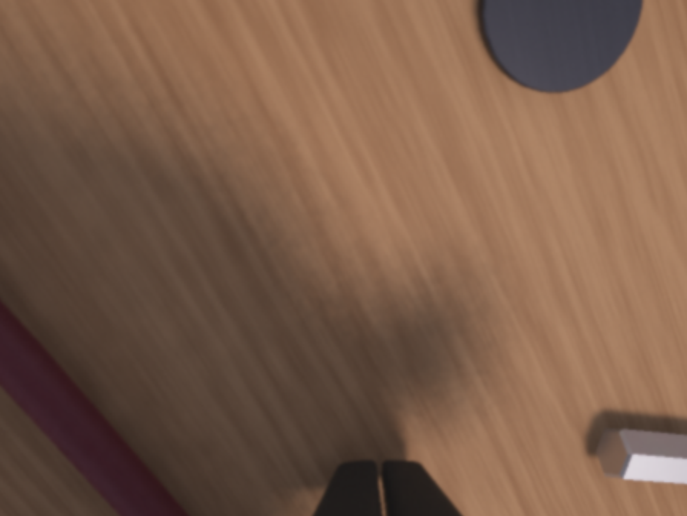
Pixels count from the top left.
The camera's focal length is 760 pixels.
- Point (649,298) — depth?
A) 19.1 centimetres
B) 11.3 centimetres
- B
- Guess how far point (534,493) is from the lens.
A) 7.0 centimetres
B) 12.0 centimetres
- B
- Tell me the distance between point (497,409) and point (649,298).
- 2.8 centimetres
- Taking 20 centimetres as the threshold, is point (433,387) beyond it from the camera?
A) No
B) Yes
- A
- Find the difference in distance from the camera, point (497,409) versus point (212,172).
A) 4.0 centimetres
B) 2.2 centimetres
- B
- what is distance of point (537,119) to the camera
A) 45.7 centimetres
B) 98.2 centimetres
C) 9.9 centimetres
D) 21.3 centimetres
- C
- Distance of point (623,241) from the lens?
A) 6.2 centimetres
B) 19.0 centimetres
C) 10.9 centimetres
D) 33.2 centimetres
- C
